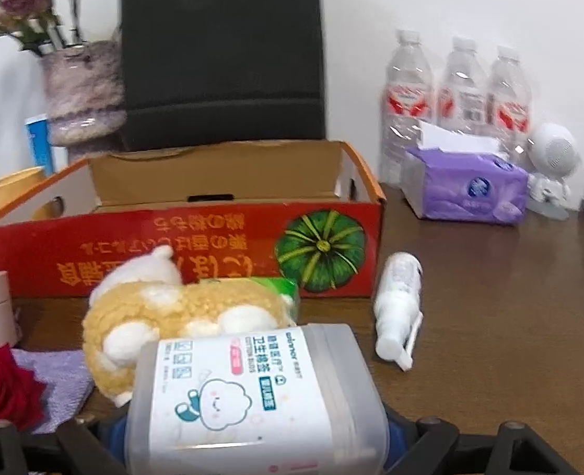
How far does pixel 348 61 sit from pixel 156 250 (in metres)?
0.421

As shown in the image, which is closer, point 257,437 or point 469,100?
point 257,437

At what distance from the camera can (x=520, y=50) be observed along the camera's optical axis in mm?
464

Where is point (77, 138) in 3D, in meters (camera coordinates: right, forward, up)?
(-0.300, 0.487, 0.155)

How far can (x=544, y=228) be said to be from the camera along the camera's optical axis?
0.425 meters

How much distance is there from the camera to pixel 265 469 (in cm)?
9.3

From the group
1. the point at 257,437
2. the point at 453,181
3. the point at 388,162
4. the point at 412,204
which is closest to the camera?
the point at 257,437

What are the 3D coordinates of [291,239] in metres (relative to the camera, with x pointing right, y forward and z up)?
(0.000, 0.252, -0.001)

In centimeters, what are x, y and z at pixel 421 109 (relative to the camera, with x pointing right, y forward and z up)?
(17.1, 47.4, 17.3)

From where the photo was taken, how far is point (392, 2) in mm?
475

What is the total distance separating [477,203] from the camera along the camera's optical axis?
16.10 inches

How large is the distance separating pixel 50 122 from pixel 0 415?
0.497 metres

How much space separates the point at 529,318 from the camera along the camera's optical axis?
24.8cm

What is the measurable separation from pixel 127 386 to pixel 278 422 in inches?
3.55

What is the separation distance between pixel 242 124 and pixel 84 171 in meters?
0.210

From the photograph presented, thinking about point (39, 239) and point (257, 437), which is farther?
point (39, 239)

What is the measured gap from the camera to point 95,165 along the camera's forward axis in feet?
1.520

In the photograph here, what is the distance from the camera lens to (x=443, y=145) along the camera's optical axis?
0.441 m

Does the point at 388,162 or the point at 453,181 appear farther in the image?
the point at 388,162

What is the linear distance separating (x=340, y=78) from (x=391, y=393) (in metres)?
0.469

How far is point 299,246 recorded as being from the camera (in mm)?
254

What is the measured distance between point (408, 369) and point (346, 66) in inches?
18.08

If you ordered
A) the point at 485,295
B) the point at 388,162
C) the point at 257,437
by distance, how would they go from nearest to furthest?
the point at 257,437
the point at 485,295
the point at 388,162
